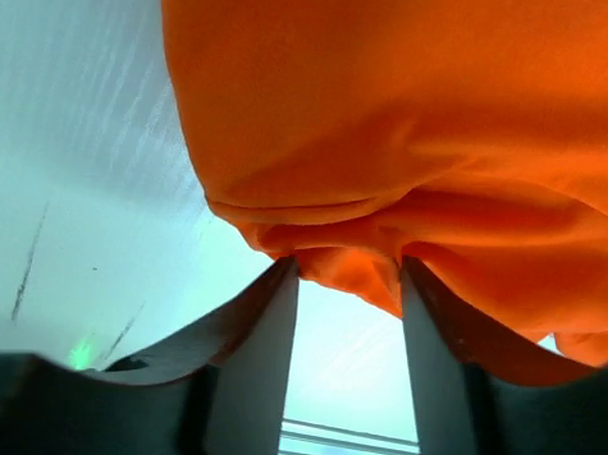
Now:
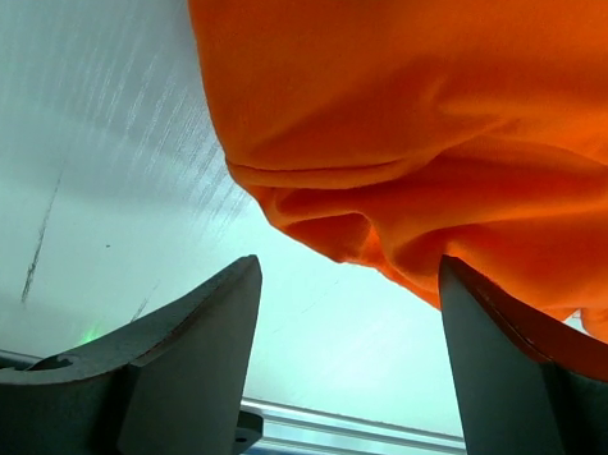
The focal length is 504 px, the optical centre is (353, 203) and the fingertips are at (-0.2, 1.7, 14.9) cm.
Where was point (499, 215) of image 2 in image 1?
[472, 245]
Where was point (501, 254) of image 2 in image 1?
[473, 281]
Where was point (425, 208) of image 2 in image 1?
[401, 239]
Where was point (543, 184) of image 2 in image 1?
[513, 217]
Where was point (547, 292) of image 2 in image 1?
[518, 316]
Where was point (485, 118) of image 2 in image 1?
[454, 157]
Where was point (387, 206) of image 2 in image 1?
[363, 238]
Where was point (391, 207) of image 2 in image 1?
[366, 239]
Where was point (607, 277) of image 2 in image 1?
[578, 303]
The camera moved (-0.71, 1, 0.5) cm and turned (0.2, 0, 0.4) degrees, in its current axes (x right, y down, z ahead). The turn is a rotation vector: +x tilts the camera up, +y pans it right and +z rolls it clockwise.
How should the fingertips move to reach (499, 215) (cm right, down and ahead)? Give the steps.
Match in image 1: (472, 245)
Lens distortion: small
With the camera's turn undone = (472, 245) rotated by (-0.2, 0, -0.4) degrees = (472, 246)
Disparity in y = 246 - 215 = 31 px
Pixels from centre = 246 - 203 = 43 px
Depth = (focal length * move down - pixels from centre * move ahead) / disparity = (504 * 1 - 43 * 0.5) / 31 = (504 - 21.5) / 31 = 482.5 / 31 = 15.6 cm
Right of the camera = (x - centre x) * depth / focal length = (499 - 353) * 15.6 / 504 = 4.5 cm
Down from the camera = (y - centre y) * depth / focal length = (215 - 203) * 15.6 / 504 = 0.4 cm
Offset = (right, down, depth) - fingertips = (4.5, 0.4, 15.6) - (-0.2, 1.7, 14.9) = (4.7, -1.3, 0.7) cm
Between the fingers? maybe
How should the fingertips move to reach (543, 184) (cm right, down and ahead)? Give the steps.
Match in image 1: (513, 217)
Lens distortion: small
With the camera's turn undone = (513, 217) rotated by (-0.2, 0, -0.4) degrees = (513, 218)
Disparity in y = 218 - 184 = 34 px
Pixels from centre = 218 - 203 = 15 px
Depth = (focal length * move down - pixels from centre * move ahead) / disparity = (504 * 1 - 15 * 0.5) / 34 = (504 - 7.5) / 34 = 496.5 / 34 = 14.6 cm
Right of the camera = (x - centre x) * depth / focal length = (543 - 353) * 14.6 / 504 = 5.5 cm
Down from the camera = (y - centre y) * depth / focal length = (184 - 203) * 14.6 / 504 = -0.6 cm
Offset = (right, down, depth) - fingertips = (5.5, -0.6, 14.6) - (-0.2, 1.7, 14.9) = (5.7, -2.3, -0.3) cm
Between the fingers? no
